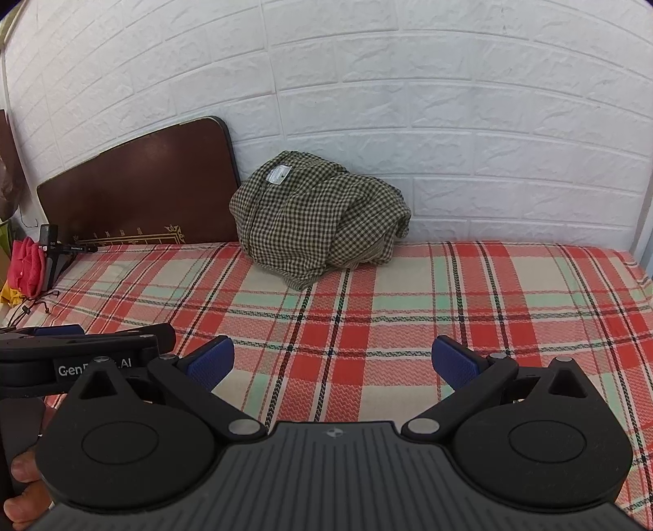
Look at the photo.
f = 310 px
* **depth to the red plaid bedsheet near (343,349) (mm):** 345
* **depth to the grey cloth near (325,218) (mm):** 397
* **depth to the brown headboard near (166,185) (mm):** 538
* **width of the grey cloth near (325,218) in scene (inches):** 9.2
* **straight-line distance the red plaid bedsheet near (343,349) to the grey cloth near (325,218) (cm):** 16.9
